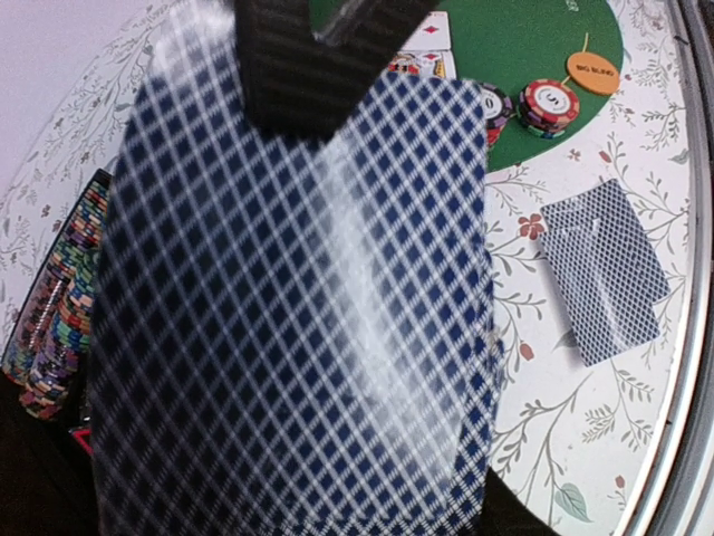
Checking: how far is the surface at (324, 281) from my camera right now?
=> About 5.5 cm
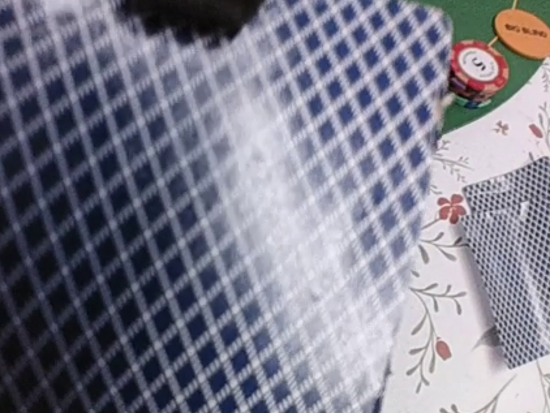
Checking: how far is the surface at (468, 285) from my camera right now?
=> About 21.9 cm
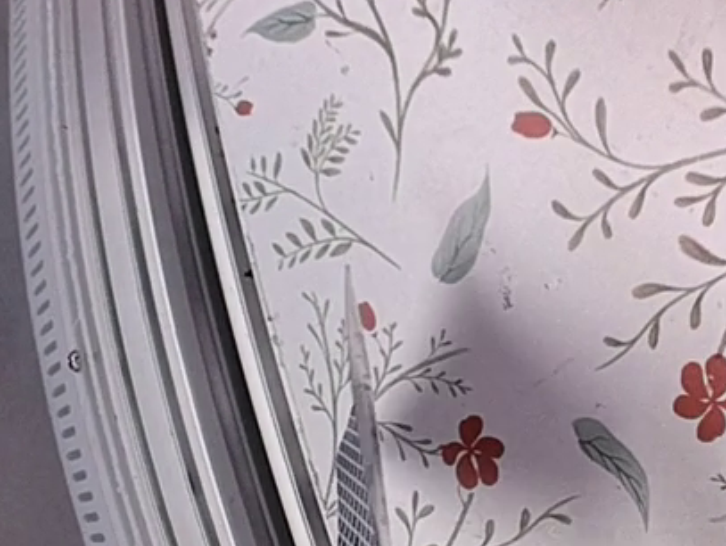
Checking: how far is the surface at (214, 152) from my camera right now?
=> About 24.5 cm
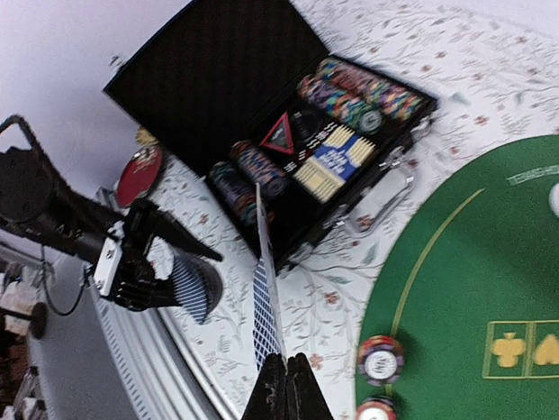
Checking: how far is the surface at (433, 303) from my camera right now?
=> About 27.0 cm
